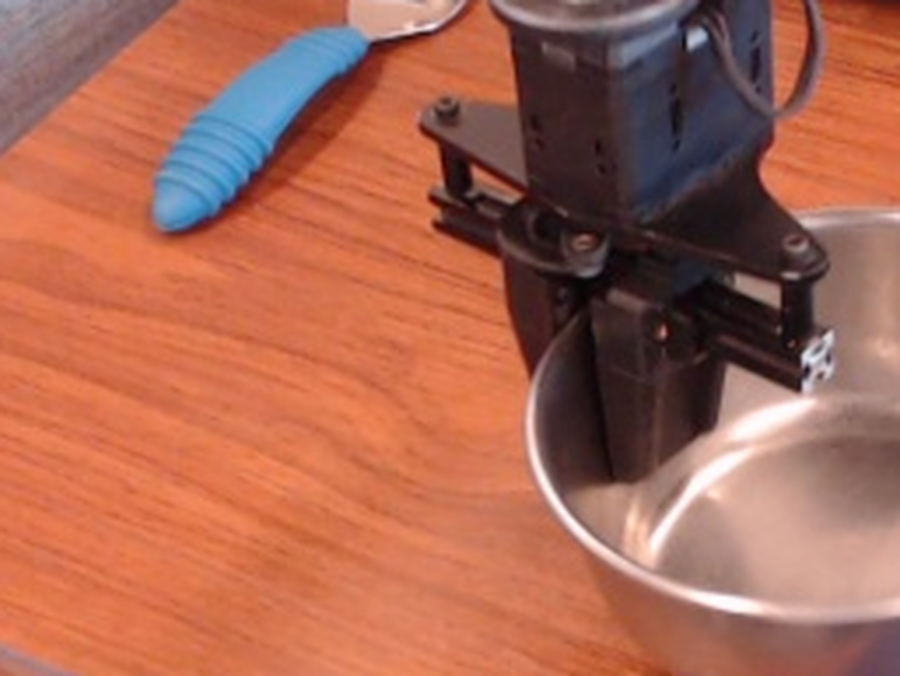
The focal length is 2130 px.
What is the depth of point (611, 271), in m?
0.426
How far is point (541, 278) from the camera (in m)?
0.427
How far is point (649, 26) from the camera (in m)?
0.382
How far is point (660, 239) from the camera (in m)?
0.404
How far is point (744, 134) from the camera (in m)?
0.425
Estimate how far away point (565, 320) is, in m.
0.438
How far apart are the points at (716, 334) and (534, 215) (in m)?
0.049
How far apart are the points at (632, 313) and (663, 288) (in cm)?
0.8
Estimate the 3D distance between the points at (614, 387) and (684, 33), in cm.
7.3
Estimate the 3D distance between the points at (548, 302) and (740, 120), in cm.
5.4
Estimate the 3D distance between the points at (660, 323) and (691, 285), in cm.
1.0
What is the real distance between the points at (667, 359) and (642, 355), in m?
0.006
